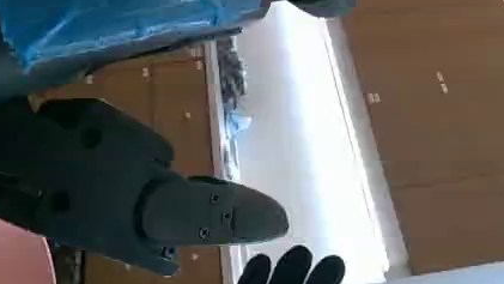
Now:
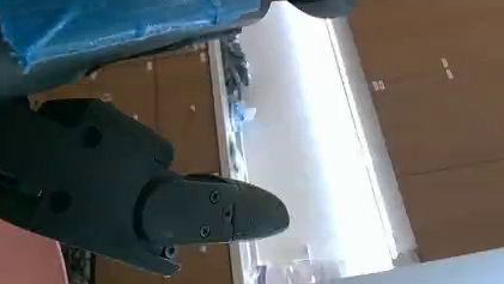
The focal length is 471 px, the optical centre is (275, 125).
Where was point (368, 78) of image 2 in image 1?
[363, 90]
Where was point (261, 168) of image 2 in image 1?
[256, 176]
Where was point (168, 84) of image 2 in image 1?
[164, 91]
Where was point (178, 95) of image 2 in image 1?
[174, 102]
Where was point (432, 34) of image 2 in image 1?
[428, 47]
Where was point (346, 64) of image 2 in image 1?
[342, 75]
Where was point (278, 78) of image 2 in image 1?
[274, 87]
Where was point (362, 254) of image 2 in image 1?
[353, 266]
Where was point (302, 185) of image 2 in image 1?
[295, 195]
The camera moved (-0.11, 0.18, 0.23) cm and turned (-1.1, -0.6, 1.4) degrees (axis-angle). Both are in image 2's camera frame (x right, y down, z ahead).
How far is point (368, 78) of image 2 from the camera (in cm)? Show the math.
In image 1: (363, 90)
Lens distortion: small
With the camera's turn undone = (363, 90) rotated by (1.1, 0.6, -1.4) degrees = (367, 79)
Parallax in x = 367 - 368 = -1 px, too small to triangulate
Estimated depth ≈ 202.2 cm
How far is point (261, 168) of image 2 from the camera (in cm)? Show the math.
In image 1: (256, 176)
Lens distortion: small
With the camera's turn undone = (256, 176) rotated by (1.1, 0.6, -1.4) degrees = (262, 167)
Parallax in x = 262 - 261 = 1 px, too small to triangulate
Estimated depth ≈ 217.0 cm
